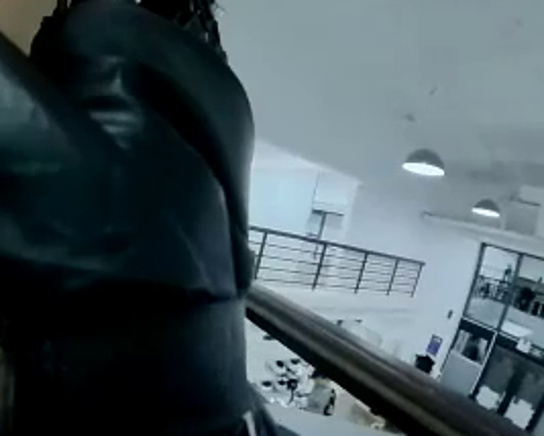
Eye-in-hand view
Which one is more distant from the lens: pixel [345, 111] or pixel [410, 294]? Pixel [410, 294]
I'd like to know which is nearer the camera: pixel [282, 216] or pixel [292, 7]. Pixel [292, 7]
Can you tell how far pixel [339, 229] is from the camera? 6.13m
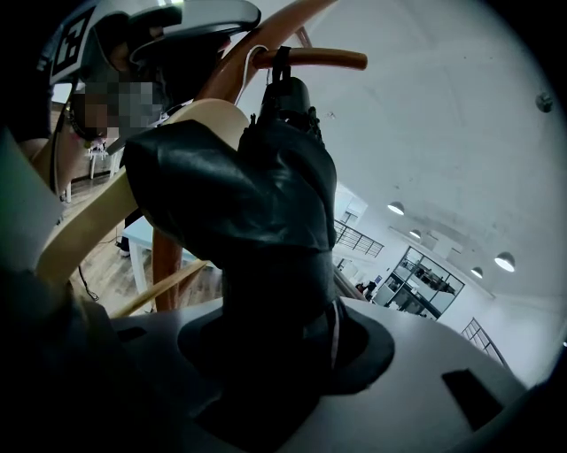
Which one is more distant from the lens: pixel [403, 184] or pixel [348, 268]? Pixel [348, 268]
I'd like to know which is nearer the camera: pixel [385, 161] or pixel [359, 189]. Pixel [385, 161]
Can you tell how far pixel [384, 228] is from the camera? 5.69m
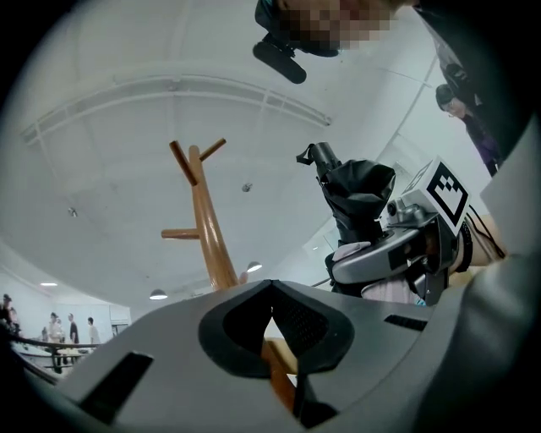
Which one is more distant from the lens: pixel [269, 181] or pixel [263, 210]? Pixel [263, 210]
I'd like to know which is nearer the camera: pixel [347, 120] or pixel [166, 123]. Pixel [166, 123]
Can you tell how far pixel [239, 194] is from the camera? 2.97m
